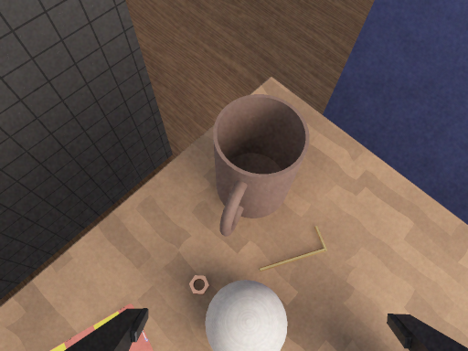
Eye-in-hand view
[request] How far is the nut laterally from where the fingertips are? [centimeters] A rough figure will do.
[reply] 5 cm to the left
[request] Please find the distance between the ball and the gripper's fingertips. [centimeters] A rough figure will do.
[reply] 12 cm
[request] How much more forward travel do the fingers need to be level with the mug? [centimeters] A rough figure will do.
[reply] 24 cm
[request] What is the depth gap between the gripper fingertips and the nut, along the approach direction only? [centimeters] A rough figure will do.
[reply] 16 cm
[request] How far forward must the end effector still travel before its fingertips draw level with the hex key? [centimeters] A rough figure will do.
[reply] 19 cm
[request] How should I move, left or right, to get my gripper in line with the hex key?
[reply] right
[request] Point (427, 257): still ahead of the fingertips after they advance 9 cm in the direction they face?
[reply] yes
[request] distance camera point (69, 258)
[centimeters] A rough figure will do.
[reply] 33 cm
